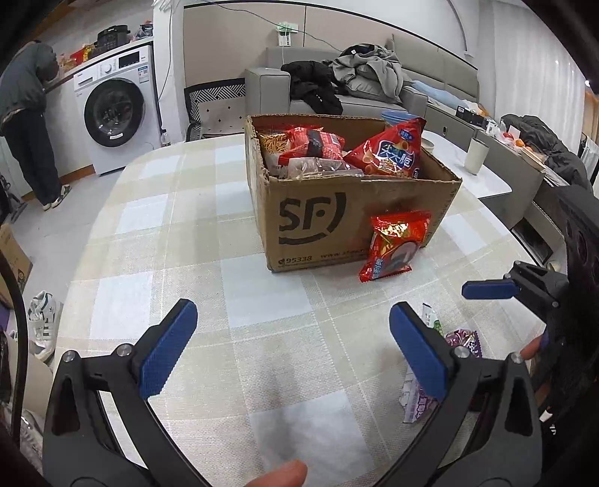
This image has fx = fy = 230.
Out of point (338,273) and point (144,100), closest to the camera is point (338,273).
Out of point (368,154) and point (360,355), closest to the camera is point (360,355).
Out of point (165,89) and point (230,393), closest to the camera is point (230,393).
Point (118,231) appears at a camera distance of 364 millimetres.
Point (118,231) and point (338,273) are 422 millimetres apart.
